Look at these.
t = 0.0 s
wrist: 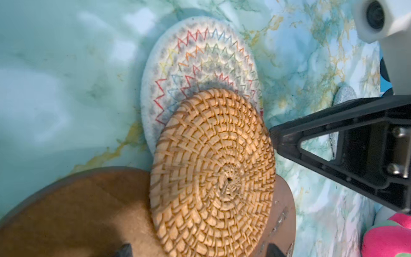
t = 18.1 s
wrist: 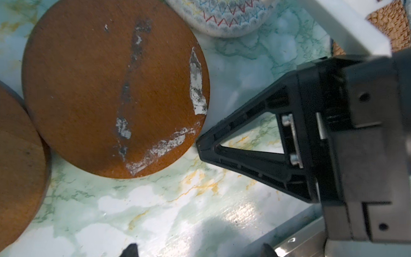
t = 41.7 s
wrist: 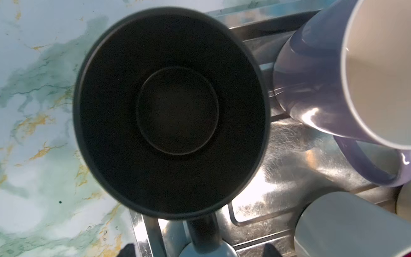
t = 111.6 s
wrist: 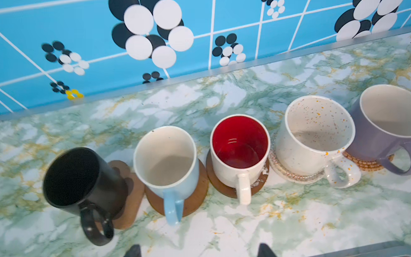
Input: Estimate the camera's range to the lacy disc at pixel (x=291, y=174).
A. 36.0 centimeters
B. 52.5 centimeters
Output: A
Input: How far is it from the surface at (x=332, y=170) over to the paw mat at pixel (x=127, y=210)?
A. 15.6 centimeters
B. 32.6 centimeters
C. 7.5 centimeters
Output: B
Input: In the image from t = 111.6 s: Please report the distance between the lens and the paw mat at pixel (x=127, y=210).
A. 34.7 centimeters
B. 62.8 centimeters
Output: A
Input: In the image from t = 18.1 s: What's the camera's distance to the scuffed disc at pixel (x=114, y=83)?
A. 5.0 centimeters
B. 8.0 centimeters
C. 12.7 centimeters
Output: C
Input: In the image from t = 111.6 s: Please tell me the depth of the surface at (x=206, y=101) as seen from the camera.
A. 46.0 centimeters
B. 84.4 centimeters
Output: A
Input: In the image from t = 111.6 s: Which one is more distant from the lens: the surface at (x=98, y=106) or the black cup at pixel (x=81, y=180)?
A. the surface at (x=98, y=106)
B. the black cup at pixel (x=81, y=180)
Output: A
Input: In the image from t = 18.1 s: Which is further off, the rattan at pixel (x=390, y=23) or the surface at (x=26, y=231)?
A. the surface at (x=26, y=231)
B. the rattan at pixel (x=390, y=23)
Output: B
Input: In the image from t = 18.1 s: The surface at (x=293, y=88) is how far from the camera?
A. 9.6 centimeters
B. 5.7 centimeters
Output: A
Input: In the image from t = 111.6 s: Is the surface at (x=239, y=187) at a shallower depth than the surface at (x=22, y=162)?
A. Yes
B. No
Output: A
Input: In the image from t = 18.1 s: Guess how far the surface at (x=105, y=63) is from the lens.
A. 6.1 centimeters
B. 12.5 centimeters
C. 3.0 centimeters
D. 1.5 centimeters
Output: B
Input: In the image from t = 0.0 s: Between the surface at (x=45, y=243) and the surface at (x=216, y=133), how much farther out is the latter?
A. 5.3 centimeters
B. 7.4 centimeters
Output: A
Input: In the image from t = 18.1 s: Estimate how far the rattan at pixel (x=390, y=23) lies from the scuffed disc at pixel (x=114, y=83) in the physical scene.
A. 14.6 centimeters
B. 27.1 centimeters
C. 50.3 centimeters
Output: B
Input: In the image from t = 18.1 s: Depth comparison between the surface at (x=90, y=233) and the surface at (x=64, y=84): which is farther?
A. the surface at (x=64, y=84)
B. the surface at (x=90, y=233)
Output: B
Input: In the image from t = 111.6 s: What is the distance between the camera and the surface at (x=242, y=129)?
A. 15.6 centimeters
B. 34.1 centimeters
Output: B
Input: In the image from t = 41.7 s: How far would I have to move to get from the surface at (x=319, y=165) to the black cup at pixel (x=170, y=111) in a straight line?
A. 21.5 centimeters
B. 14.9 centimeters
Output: B
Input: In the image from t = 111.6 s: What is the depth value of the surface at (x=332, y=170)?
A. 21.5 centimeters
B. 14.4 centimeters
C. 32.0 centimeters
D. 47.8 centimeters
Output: C
